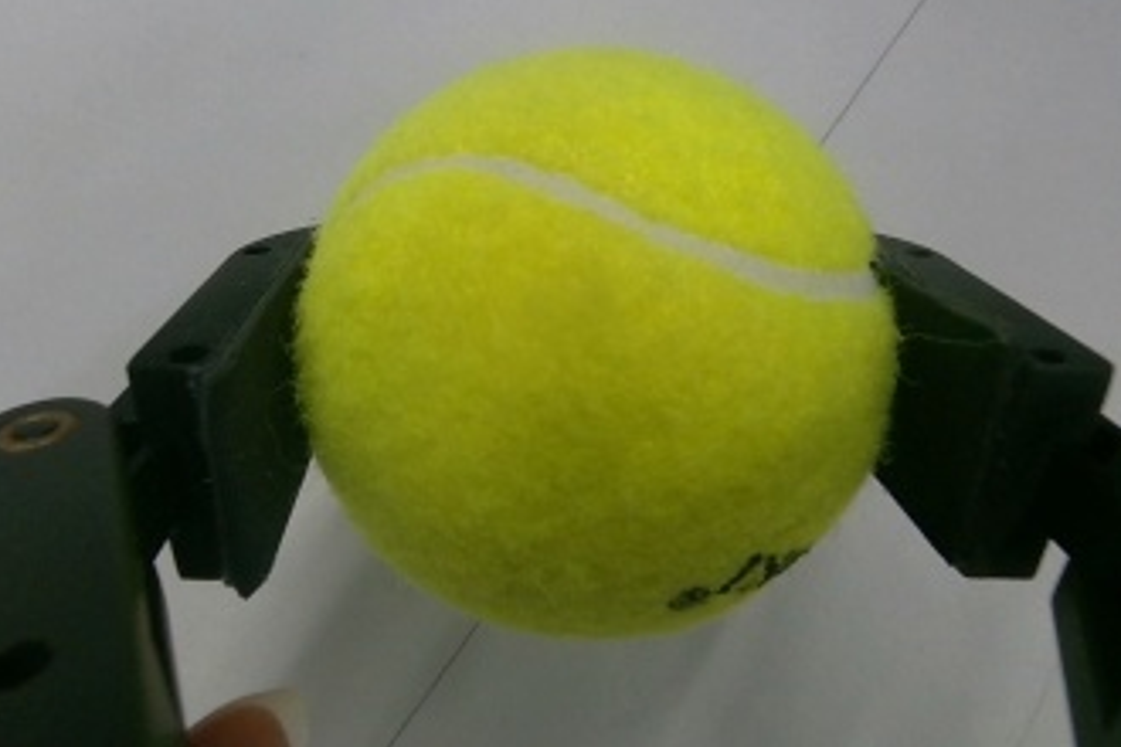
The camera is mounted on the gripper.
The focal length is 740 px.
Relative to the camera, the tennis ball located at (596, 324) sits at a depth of 7 cm.
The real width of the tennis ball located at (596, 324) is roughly 7 cm.
